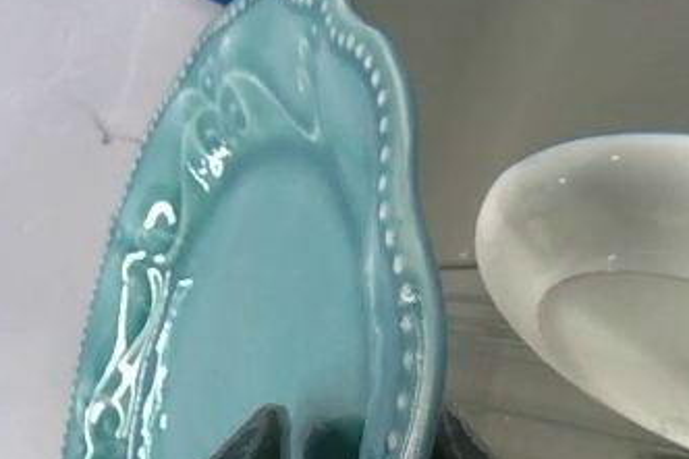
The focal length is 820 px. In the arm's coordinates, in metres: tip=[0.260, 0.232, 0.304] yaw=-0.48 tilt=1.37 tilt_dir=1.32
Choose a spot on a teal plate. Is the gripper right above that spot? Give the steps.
Teal plate: pixel (266, 277)
Going straight down, the gripper lands at: (355, 420)
Offset right in the picture ≈ -0.035 m
Offset up in the picture ≈ 0.041 m
Picture right, in the arm's axes = (cos(yaw), sin(yaw)) = (cos(-0.48), sin(-0.48)) = (0.887, -0.462)
Picture up, in the arm's axes = (-sin(yaw), cos(yaw)) = (0.462, 0.887)
Move = offset right × picture right + offset up × picture up = -0.035 × (0.887, -0.462) + 0.041 × (0.462, 0.887) = (-0.012, 0.053) m
Goal = tip + move = (0.260, 0.232) + (-0.012, 0.053) = (0.248, 0.285) m
Distance to move = √((-0.012)² + 0.053²) = 0.054 m
Lined up (within 0.02 m)? 0.054 ≥ 0.02, so no
